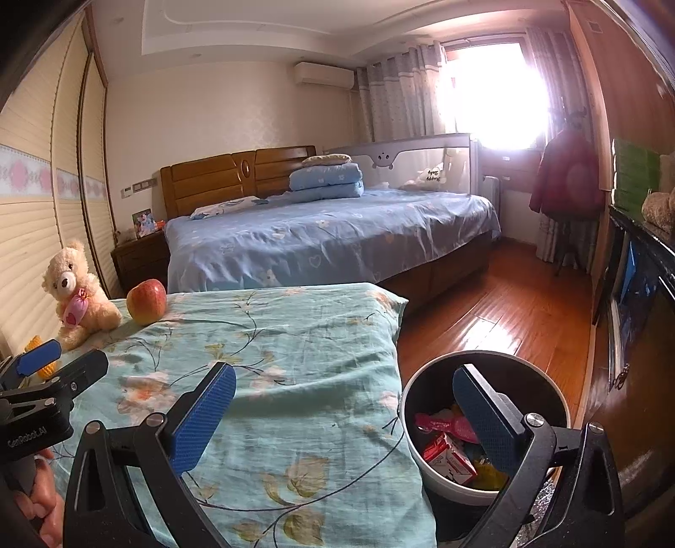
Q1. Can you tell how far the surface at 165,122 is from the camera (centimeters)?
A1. Roughly 170.6 cm

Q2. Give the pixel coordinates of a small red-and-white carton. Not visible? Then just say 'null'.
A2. 449,456

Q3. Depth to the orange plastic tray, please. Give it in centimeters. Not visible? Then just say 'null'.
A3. null

